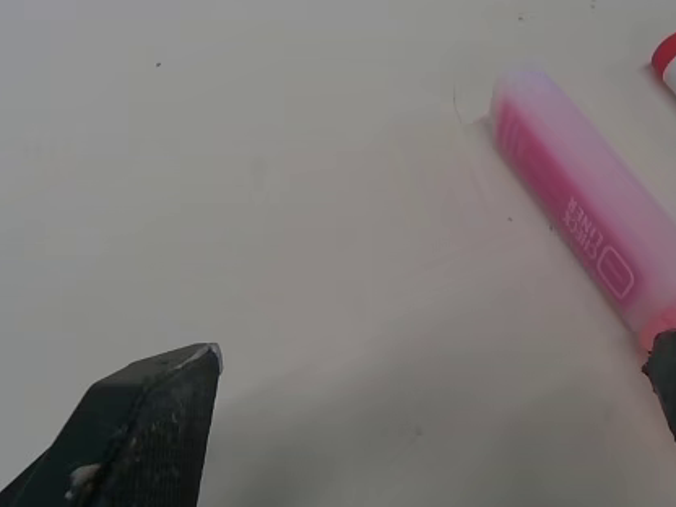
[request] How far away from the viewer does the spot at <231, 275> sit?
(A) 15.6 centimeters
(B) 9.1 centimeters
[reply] (A) 15.6 centimeters
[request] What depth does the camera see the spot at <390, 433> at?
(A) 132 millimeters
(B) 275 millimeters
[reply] (A) 132 millimeters
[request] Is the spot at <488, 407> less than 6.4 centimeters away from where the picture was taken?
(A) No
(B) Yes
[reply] (A) No
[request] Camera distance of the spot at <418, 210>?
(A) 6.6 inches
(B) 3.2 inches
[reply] (A) 6.6 inches
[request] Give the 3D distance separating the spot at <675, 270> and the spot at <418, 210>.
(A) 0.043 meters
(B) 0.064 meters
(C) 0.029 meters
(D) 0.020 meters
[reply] (B) 0.064 meters
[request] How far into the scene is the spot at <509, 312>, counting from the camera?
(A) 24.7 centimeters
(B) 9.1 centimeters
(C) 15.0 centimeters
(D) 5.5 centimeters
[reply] (C) 15.0 centimeters
